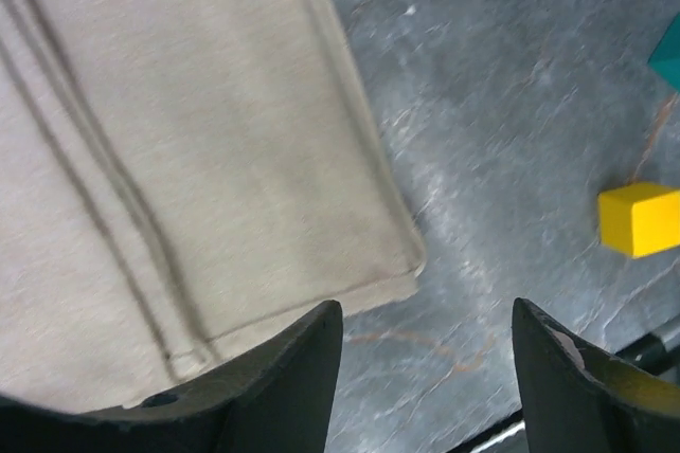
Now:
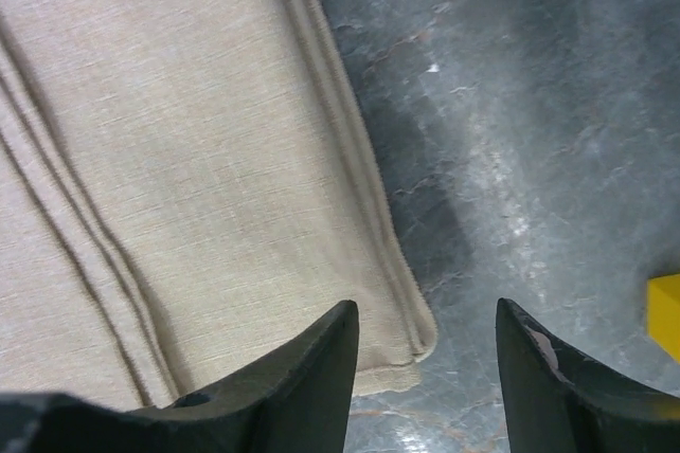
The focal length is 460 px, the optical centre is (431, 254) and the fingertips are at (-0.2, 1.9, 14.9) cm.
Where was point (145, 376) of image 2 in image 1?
[157, 308]
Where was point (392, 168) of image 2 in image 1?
[379, 100]
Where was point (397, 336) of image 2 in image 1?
[395, 249]
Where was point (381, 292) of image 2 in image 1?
[380, 209]
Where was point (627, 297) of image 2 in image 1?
[583, 211]
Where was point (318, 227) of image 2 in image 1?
[320, 151]
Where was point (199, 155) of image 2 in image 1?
[208, 87]
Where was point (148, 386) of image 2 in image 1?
[160, 319]
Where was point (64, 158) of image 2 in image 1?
[76, 90]
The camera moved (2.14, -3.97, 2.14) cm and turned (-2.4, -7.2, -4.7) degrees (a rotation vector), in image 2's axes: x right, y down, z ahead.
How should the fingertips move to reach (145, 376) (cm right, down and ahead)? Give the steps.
In image 1: (157, 308)
Lens distortion: small
Corrected for the turn = (157, 308) rotated by (2.4, 7.2, 4.7) degrees = (228, 267)
Disparity in y = 267 - 376 = -109 px
Pixels from centre = 267 - 254 = 13 px
Depth = (focal length × move down - pixels from centre × move ahead) / disparity = (460 × (-3.97) - 13 × 2.14) / (-109) = (-1826.2 - 27.82) / (-109) = -1854.02 / (-109) = 17.0 cm
Right of the camera ≈ -10.7 cm
Down from the camera ≈ 4.6 cm
From the fingertips = (right, down, depth) - fingertips = (-10.7, 4.6, 17.0) - (-0.2, 1.9, 14.9) = (-10.5, 2.7, 2.1) cm
Is that point where the fingertips would close? no
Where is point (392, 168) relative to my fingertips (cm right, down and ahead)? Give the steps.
In image 1: (379, 100)
Lens distortion: small
Corrected for the turn = (379, 100) rotated by (2.4, 7.2, 4.7) degrees = (450, 78)
Disparity in y = 78 - 168 = -90 px
Pixels from centre = 78 - 254 = -176 px
Depth = (focal length × move down - pixels from centre × move ahead) / disparity = (460 × (-3.97) - (-176) × 2.14) / (-90) = (-1826.2 - (-376.64)) / (-90) = -1449.56 / (-90) = 16.1 cm
Right of the camera = (x - centre x) × depth / focal length = (392 - 431) × 16.1 / 460 = -1.4 cm
Down from the camera = (y - centre y) × depth / focal length = (168 - 254) × 16.1 / 460 = -3.0 cm
From the fingertips = (right, down, depth) - fingertips = (-1.4, -3.0, 16.1) - (-0.2, 1.9, 14.9) = (-1.2, -4.9, 1.2) cm
Is that point where the fingertips would close? no
